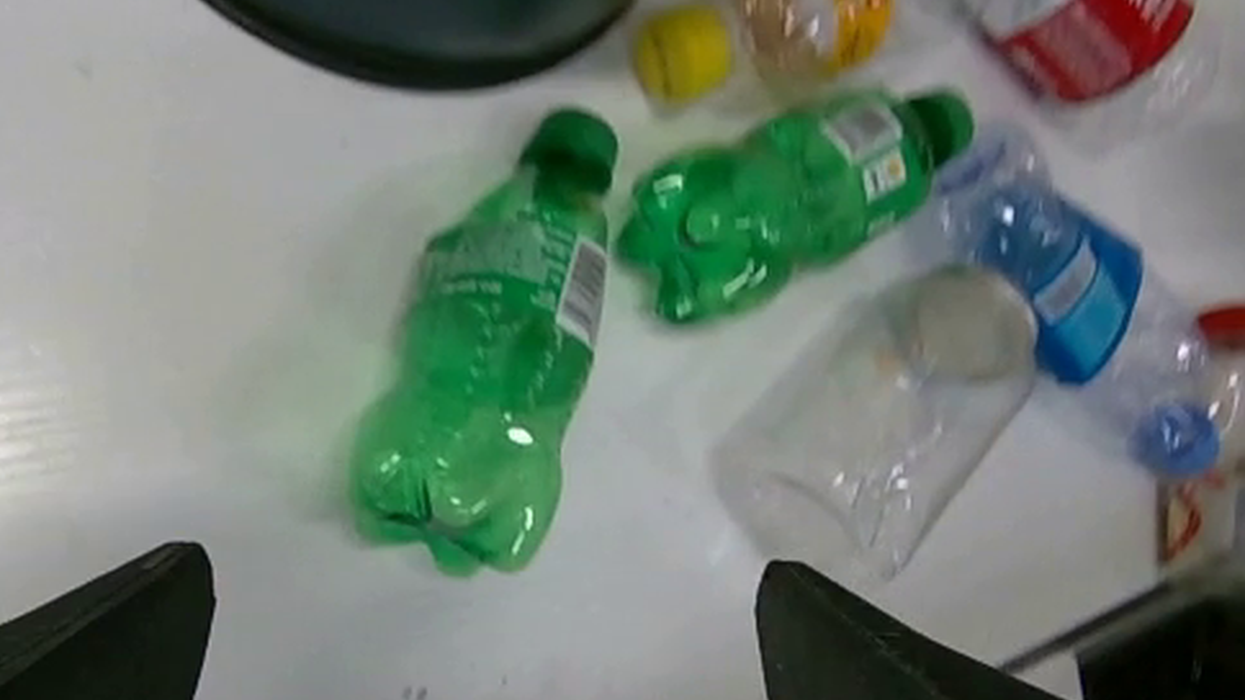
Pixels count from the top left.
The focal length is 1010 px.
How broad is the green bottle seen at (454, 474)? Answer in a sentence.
The width of the green bottle seen at (454, 474) is 5.5cm.
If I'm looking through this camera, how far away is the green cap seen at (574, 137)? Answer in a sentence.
Along the camera's viewing axis, the green cap seen at (574, 137) is 33.6cm out.
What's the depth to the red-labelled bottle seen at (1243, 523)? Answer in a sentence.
Relative to the camera, the red-labelled bottle seen at (1243, 523) sits at a depth of 49.3cm.
